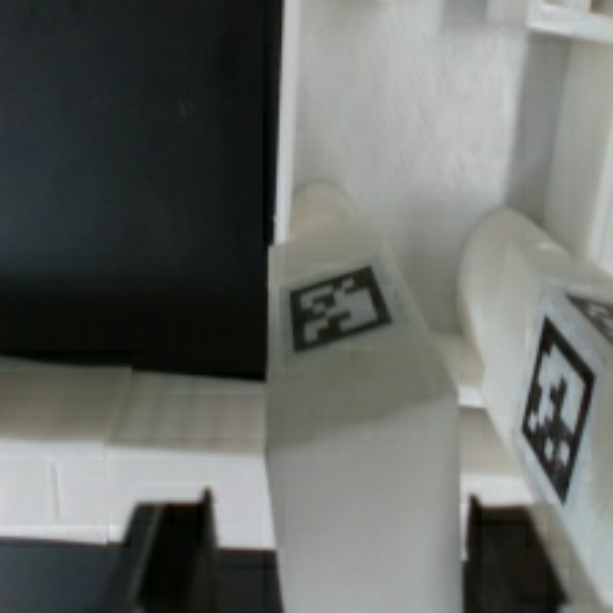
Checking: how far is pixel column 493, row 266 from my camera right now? About 14.1cm from the camera.
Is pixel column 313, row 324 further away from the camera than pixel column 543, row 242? no
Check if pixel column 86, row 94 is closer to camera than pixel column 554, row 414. no
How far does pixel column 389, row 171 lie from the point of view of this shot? Around 15.2cm.
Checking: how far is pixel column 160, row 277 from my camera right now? Pixel column 160, row 277 sits about 15.6cm away.
